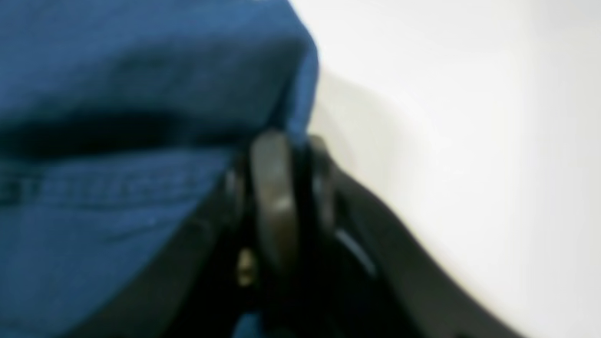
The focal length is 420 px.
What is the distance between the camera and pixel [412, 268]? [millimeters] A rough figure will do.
71 millimeters
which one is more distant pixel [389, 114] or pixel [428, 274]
pixel [389, 114]
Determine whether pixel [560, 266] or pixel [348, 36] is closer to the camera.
pixel [560, 266]
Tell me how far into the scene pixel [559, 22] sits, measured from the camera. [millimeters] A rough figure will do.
117 millimeters
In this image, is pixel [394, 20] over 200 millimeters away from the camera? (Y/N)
N
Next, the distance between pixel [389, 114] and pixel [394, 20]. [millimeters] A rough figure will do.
29 millimeters
